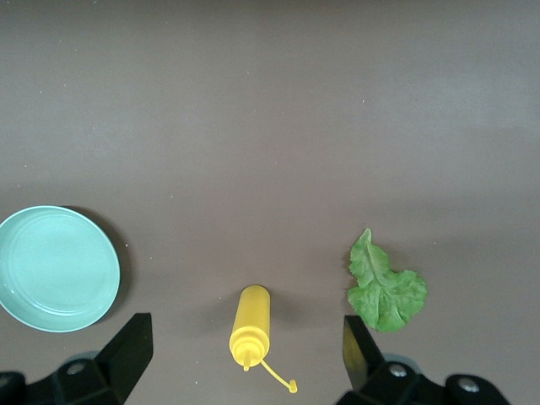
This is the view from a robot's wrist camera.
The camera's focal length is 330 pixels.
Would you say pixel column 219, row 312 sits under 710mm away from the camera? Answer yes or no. yes
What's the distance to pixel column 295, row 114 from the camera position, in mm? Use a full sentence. Seen from the camera, pixel column 295, row 114 lies at a depth of 475mm.
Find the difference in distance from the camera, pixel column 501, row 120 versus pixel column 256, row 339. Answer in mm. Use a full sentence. How much farther pixel column 501, row 120 is than pixel column 256, row 339 from the camera: 102mm.
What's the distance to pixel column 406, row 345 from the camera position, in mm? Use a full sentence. The camera sees pixel column 406, row 345 at a depth of 529mm.
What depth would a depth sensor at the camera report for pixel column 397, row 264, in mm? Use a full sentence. In camera coordinates, pixel column 397, row 264 has a depth of 509mm.
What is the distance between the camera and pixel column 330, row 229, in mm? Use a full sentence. In camera coordinates, pixel column 330, row 229 has a depth of 500mm.
